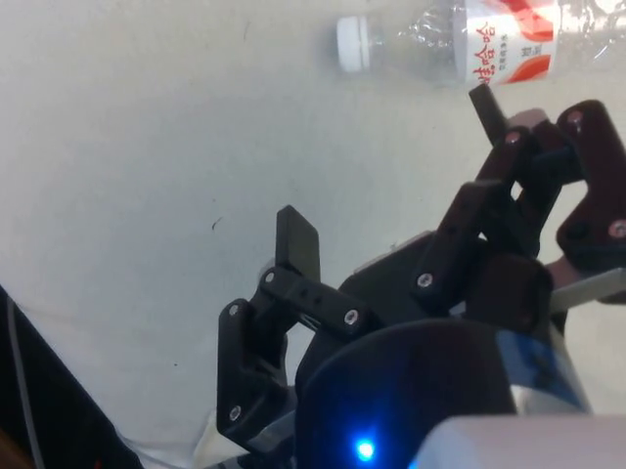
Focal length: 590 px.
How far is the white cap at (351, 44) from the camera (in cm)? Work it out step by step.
True size ~ 1.8 cm
Opposite edges: (337, 45), (367, 43)
Size in the image = sqrt((367 - 337)**2 + (45 - 43)**2) = 30 px
Depth = focal length * true size / size in the image = 590 * 1.8 / 30 = 35.4 cm
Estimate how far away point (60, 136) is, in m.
0.456
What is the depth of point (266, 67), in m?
0.411
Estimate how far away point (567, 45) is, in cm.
32.7
